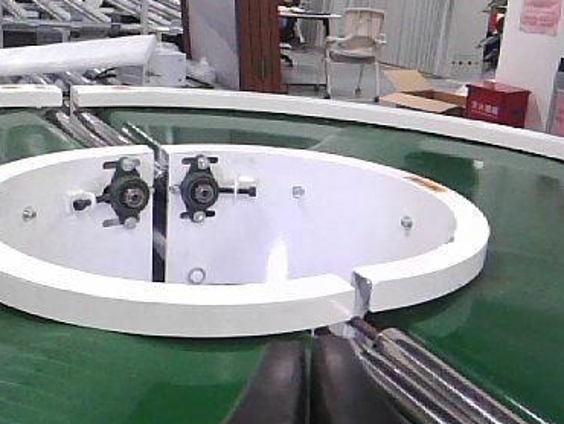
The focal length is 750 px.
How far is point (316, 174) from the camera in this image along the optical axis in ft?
3.924

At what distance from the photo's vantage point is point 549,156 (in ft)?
4.972

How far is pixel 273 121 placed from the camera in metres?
1.671

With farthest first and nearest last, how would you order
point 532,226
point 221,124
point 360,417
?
point 221,124
point 532,226
point 360,417

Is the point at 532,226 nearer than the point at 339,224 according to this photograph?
Yes

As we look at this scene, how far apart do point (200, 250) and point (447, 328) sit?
57.5 centimetres

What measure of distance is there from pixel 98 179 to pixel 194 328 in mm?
504

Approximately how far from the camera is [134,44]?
2091mm

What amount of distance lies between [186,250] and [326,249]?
225 mm

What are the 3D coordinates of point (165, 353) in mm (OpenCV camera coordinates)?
(-97, 118, 640)

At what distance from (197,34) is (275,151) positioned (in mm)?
1374

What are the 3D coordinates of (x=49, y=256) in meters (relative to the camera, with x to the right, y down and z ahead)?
(-0.309, 0.060, 1.025)

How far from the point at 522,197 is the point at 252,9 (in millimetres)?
1165

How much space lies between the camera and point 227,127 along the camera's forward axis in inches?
62.47

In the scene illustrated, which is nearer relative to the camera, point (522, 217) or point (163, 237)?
point (522, 217)

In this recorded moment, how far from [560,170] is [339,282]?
86.4 cm

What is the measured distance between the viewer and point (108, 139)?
137.3 centimetres

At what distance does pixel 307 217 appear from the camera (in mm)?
1205

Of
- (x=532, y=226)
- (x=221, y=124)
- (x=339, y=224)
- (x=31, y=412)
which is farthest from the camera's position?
(x=221, y=124)

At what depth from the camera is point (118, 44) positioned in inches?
82.48

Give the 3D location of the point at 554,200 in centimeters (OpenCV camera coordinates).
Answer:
(43.8, -1.8, 121.6)

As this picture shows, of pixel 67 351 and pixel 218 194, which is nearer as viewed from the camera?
pixel 67 351

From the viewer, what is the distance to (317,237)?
119.6cm
